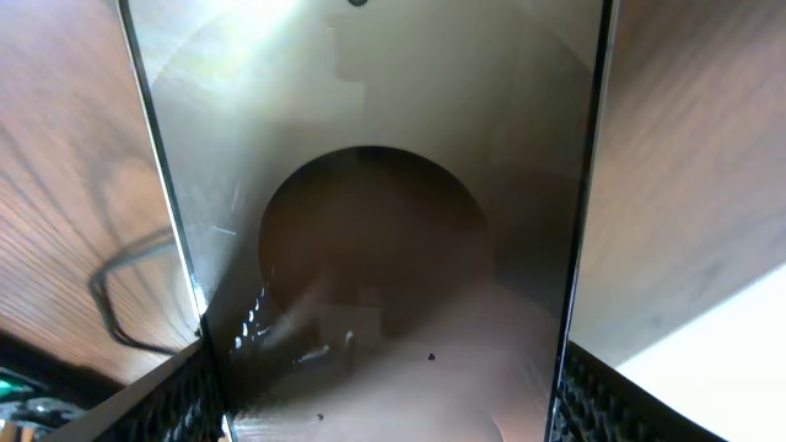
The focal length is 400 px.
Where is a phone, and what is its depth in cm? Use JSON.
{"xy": [372, 127], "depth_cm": 6.9}
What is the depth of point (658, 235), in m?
0.329
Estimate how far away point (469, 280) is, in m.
0.077
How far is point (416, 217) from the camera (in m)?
0.074
